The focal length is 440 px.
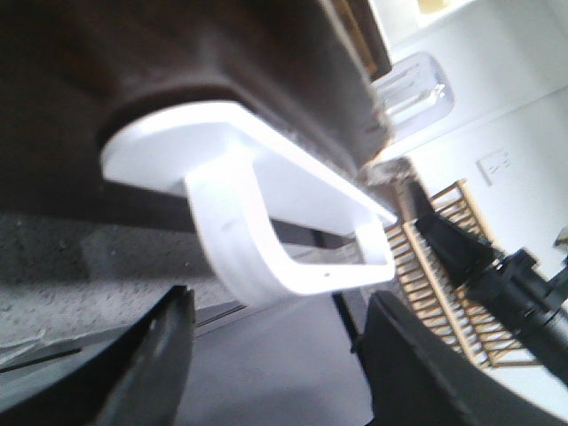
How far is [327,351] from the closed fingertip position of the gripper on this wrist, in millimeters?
473

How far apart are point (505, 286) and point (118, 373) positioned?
413 millimetres

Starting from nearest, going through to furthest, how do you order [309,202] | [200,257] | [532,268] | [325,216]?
[309,202] < [325,216] < [200,257] < [532,268]

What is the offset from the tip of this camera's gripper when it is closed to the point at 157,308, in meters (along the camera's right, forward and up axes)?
(-0.028, -0.019, 0.008)

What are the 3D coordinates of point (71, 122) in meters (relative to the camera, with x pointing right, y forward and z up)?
(-0.036, 0.075, 0.013)

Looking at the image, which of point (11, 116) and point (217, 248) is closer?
point (11, 116)

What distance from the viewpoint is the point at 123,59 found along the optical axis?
0.220 feet

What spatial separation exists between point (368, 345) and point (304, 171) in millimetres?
50

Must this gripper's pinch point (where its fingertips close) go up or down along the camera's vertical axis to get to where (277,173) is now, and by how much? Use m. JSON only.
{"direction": "up", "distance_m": 0.039}

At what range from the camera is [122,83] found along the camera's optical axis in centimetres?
7.2

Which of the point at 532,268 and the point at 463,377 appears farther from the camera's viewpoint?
the point at 532,268

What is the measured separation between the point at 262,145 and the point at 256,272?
0.094ft

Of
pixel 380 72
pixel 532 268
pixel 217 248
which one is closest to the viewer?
pixel 217 248

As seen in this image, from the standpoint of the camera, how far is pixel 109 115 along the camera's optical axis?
0.255 ft

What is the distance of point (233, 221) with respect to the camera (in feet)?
0.313

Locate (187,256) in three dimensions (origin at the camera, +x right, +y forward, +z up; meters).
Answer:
(-0.080, 0.362, -0.050)

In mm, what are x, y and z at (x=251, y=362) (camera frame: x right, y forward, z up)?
(-29, 381, -145)

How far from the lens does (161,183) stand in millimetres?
99

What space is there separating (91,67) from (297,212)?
10.3 centimetres

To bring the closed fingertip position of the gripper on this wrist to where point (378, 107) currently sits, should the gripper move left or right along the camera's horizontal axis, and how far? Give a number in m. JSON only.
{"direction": "right", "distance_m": 0.025}

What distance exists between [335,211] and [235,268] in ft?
0.291

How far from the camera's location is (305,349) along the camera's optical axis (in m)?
0.499

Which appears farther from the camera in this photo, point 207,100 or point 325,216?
point 325,216

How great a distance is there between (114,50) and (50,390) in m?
0.052

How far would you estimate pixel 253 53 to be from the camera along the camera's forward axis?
0.077 meters

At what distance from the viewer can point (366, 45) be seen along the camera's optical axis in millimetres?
306

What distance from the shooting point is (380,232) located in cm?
23.7
